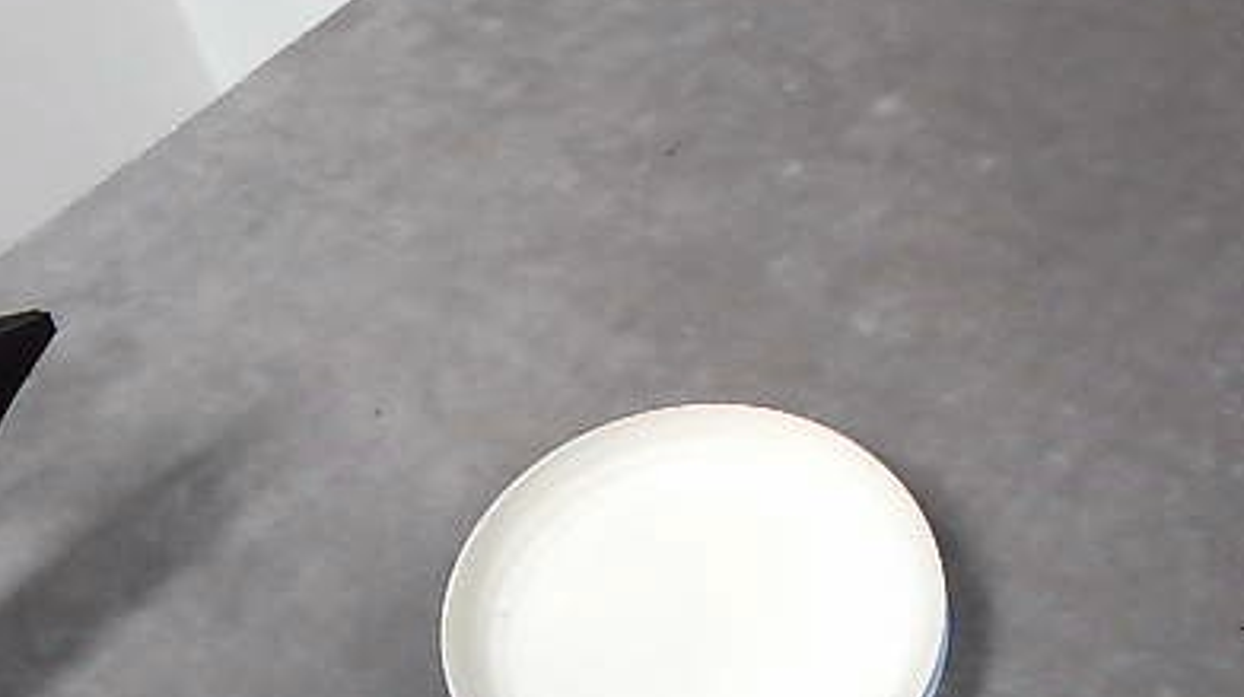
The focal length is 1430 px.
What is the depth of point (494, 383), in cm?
72.0
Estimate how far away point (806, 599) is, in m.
0.579
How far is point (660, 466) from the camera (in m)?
0.641
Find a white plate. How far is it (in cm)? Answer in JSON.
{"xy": [698, 609], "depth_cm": 58.8}
